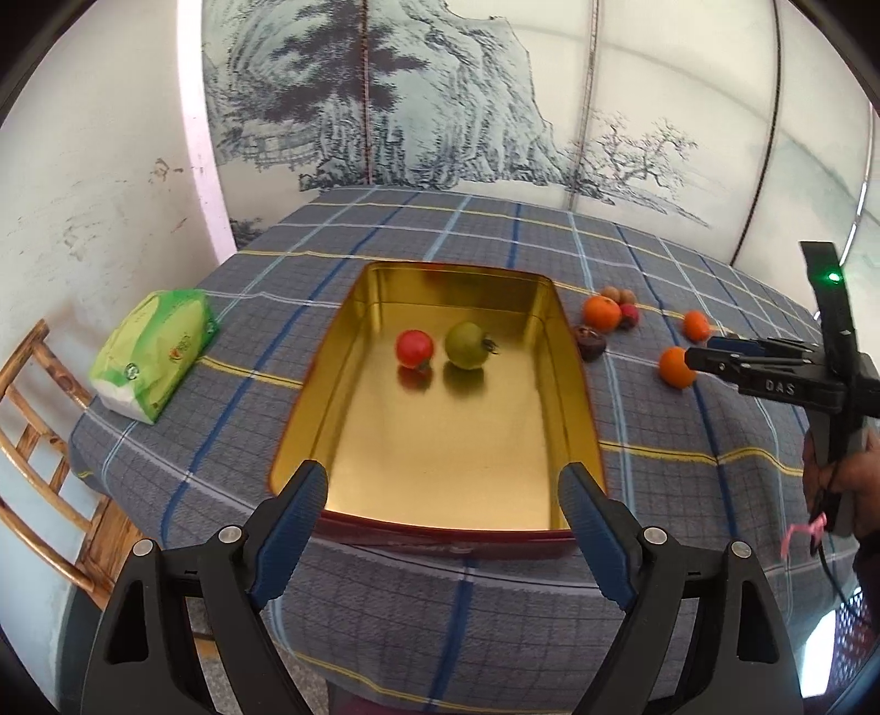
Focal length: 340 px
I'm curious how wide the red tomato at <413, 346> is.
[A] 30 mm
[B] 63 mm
A
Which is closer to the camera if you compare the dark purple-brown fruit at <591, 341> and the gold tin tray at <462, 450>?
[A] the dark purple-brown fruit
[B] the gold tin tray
B
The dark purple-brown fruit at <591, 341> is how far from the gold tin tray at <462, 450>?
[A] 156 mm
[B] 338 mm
A
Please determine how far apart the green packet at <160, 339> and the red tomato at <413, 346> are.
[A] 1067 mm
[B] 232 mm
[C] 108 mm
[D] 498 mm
B
